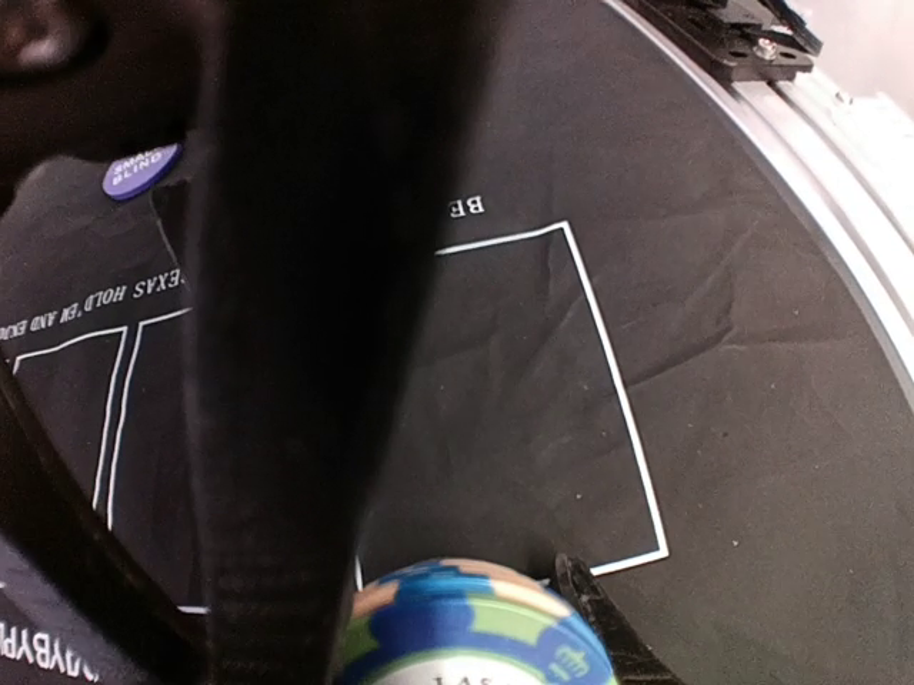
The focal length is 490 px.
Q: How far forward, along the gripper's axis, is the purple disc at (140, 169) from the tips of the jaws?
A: 14.5 cm
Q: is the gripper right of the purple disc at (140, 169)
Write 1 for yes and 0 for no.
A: 1
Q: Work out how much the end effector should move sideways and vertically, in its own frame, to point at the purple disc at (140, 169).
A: left: 15.1 cm, then up: 7.8 cm
